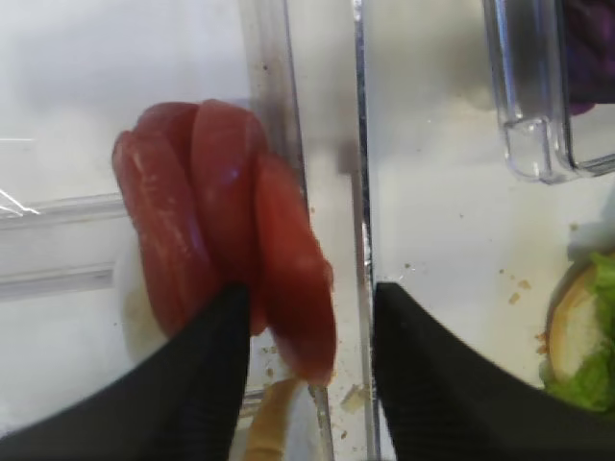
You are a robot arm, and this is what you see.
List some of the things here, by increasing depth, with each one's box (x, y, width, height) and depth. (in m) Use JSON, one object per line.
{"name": "red sausage", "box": [256, 155, 80, 229], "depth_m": 0.114}
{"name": "red sausage", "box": [112, 132, 109, 203], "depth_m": 0.120}
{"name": "red sausage", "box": [191, 100, 76, 234], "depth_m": 0.132}
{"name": "red sausage", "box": [134, 102, 65, 72], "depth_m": 0.135}
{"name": "clear plastic container", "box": [483, 0, 132, 183], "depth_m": 0.136}
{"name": "purple cabbage", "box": [563, 0, 52, 115], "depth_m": 0.141}
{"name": "bread bun", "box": [243, 378, 81, 83], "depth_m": 0.156}
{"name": "clear plastic container", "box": [0, 0, 375, 460], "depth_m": 0.165}
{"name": "bread bun", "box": [548, 264, 55, 117], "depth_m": 0.199}

